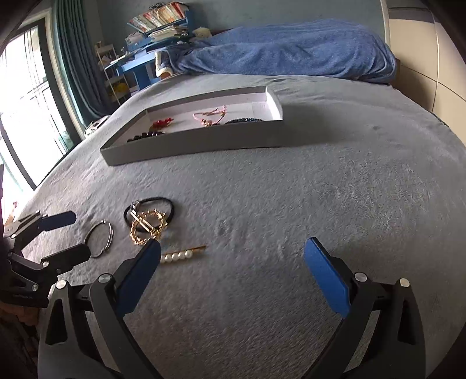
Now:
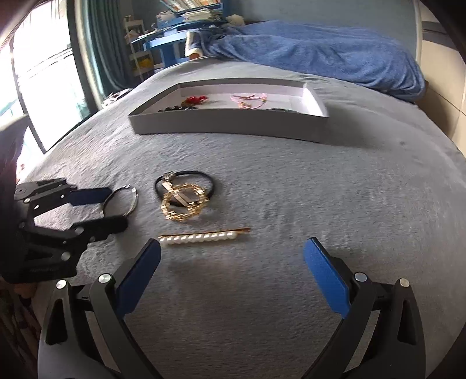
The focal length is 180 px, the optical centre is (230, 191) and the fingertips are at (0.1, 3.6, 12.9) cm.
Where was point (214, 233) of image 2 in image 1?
[174, 254]
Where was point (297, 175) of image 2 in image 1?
[254, 186]
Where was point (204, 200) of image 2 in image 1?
[163, 224]
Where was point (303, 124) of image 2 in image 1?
[260, 132]
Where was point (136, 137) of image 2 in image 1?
[110, 168]
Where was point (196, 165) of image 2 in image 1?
[159, 190]
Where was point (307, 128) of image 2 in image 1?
[265, 134]
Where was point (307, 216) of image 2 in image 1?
[262, 227]
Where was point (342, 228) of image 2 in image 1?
[301, 233]
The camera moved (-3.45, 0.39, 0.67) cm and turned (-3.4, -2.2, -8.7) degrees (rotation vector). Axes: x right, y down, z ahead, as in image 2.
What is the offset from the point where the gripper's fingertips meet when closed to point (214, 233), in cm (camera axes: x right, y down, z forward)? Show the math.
Same point in image 1: (174, 254)
Lens distortion: too large to triangulate
Estimated depth: about 12.7 cm
Right of the camera = (x - centre x) * depth / focal length = (214 - 230) * 12.7 / 180 = -1.1 cm
Down from the camera = (y - centre y) * depth / focal length = (233 - 191) * 12.7 / 180 = 3.0 cm
Offset = (right, down, depth) - fingertips = (-1.1, 3.0, 12.7) - (0.1, 3.6, 12.9) = (-1.2, -0.6, -0.2) cm
Between the fingers? yes
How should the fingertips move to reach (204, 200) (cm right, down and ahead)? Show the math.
Same point in image 1: (163, 224)
Lens distortion: too large to triangulate
Estimated depth: about 14.5 cm
Right of the camera = (x - centre x) * depth / focal length = (204 - 230) * 14.5 / 180 = -2.1 cm
Down from the camera = (y - centre y) * depth / focal length = (200 - 191) * 14.5 / 180 = 0.7 cm
Offset = (right, down, depth) - fingertips = (-2.1, 0.7, 14.5) - (0.1, 3.6, 12.9) = (-2.2, -2.9, 1.6) cm
Between the fingers? no
